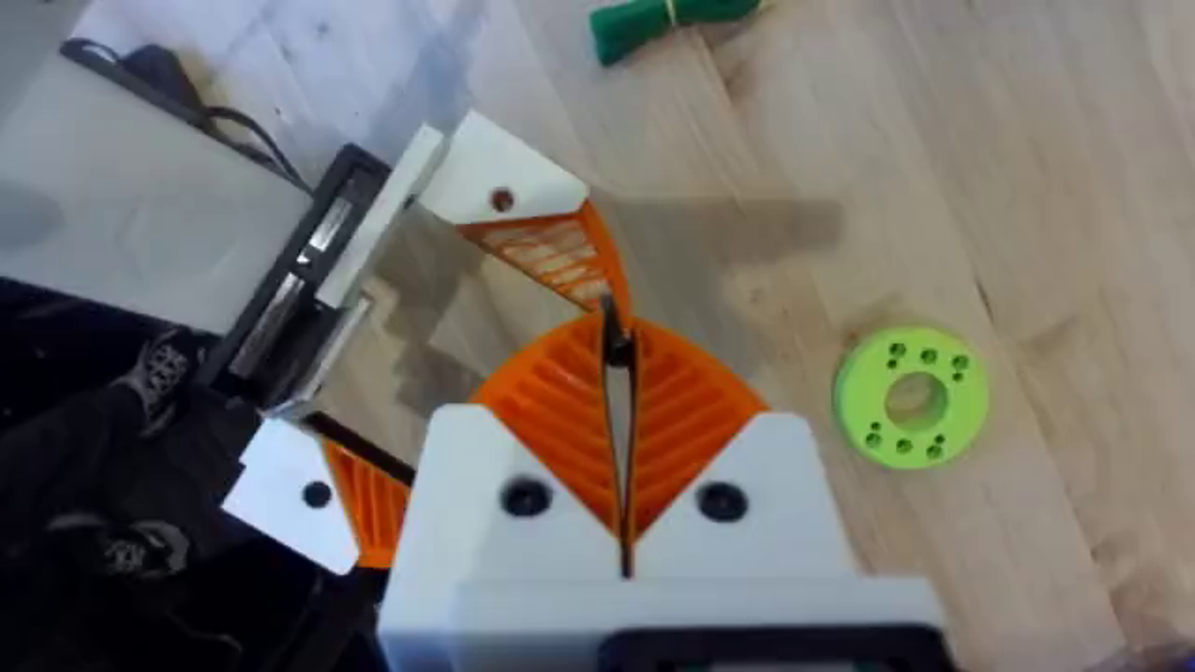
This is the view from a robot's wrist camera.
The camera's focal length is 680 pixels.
the lime-green disc physical width: 9.1 cm
depth to the lime-green disc: 41.4 cm
